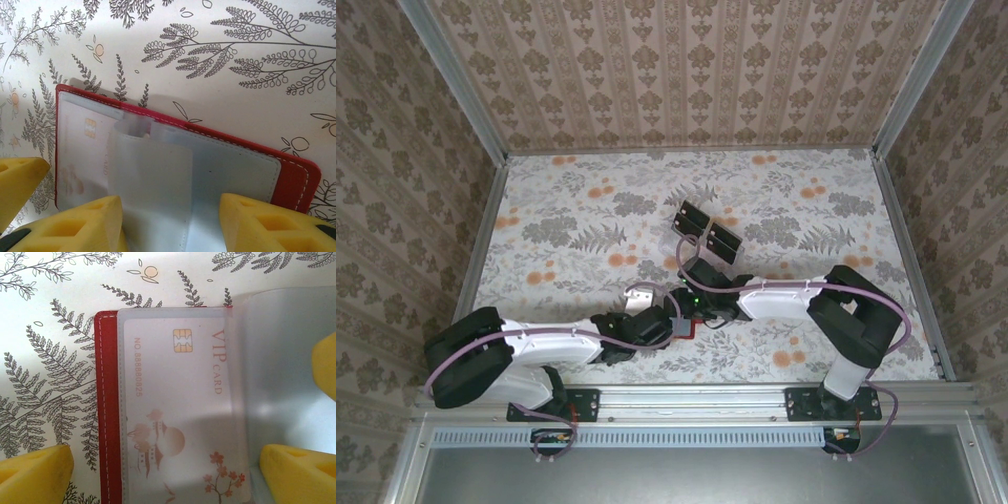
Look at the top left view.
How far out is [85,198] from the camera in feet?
0.47

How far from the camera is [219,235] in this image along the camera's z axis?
0.10m

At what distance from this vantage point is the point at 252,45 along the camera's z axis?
8.3 centimetres

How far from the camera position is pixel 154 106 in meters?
0.11

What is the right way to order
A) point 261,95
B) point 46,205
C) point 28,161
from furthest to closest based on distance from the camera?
point 46,205 → point 28,161 → point 261,95

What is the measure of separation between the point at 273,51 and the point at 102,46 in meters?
0.10

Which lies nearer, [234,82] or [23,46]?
[234,82]

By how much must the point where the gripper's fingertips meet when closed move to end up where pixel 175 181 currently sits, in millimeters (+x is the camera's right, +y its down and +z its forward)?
(2, -7, 12)

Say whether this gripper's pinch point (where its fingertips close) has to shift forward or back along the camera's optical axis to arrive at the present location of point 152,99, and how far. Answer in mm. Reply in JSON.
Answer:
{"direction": "forward", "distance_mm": 19}

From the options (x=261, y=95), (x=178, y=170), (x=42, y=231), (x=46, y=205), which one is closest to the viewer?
(x=42, y=231)

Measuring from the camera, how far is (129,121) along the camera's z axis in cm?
11.9

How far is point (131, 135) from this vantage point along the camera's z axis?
4.60 inches

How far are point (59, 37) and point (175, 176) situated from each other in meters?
0.13

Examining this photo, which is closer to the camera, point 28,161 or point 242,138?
point 242,138

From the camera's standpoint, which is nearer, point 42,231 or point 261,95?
point 42,231

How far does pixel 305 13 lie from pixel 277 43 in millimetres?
12

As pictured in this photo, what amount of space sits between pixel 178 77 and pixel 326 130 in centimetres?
6.5

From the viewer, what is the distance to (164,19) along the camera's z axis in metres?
0.10

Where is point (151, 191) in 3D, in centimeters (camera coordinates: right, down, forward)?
(-1.0, 3.5, 11.1)

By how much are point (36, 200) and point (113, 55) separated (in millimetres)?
169

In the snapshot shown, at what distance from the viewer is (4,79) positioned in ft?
0.66

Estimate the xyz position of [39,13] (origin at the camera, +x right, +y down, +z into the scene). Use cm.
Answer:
(-10.1, -8.7, 15.7)

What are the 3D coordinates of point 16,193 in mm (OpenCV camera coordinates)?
(-117, 52, 155)

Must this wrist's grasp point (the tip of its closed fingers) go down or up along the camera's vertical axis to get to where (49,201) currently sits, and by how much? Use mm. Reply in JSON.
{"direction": "down", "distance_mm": 34}

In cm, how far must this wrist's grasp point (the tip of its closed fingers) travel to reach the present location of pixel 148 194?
2.2

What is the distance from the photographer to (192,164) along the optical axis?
0.10 metres

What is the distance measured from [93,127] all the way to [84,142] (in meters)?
0.01
